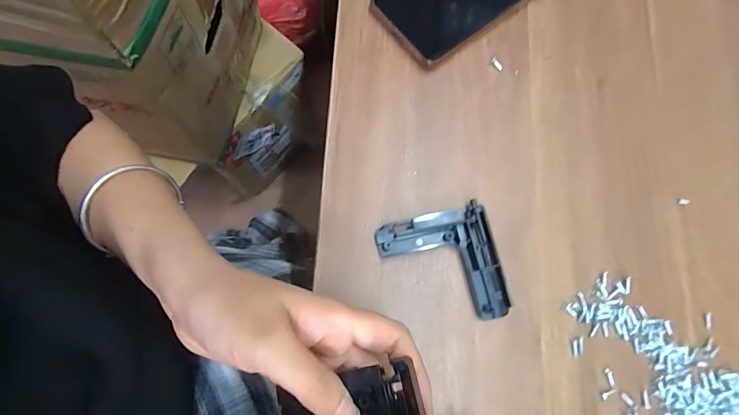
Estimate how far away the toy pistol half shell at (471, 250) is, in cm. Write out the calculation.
Edge pixels: (469, 200), (503, 317)
True span ≈ 8.1 cm
Apparent span = √((503 − 469)² + (317 − 200)²) = 122 px
Focal length ≈ 390 px
Distance from the camera = focal length × true span / apparent span = 390 × 8.1 / 122 = 25.9 cm
